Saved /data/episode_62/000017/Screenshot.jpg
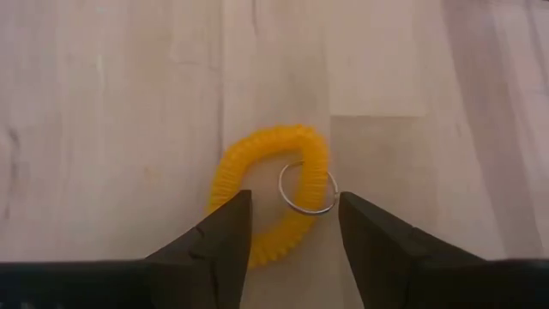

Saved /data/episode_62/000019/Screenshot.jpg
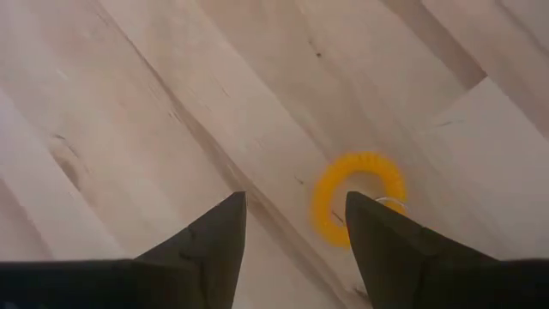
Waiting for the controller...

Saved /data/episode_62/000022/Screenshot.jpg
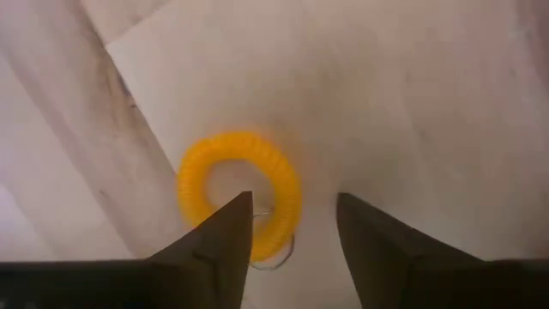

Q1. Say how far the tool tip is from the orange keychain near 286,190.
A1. Distance is 0.3 inches.

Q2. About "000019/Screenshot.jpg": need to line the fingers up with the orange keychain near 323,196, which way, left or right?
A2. Right!

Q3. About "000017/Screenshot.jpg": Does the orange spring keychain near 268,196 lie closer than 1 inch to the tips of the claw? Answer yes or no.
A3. yes

